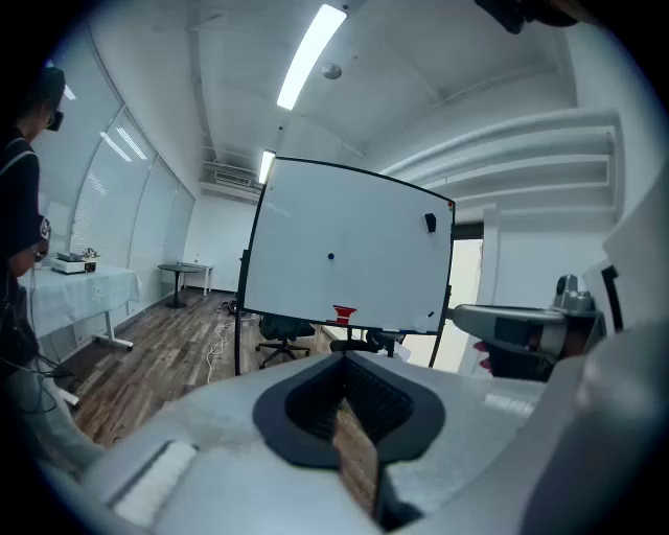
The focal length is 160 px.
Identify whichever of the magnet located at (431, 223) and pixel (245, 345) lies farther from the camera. pixel (245, 345)
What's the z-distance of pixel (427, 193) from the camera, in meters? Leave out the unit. 0.879
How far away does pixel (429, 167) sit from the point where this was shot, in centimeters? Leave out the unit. 92.9
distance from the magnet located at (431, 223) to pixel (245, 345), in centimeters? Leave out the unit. 249.3
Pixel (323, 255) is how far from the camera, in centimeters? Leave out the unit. 81.4
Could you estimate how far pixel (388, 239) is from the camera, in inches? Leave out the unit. 33.5
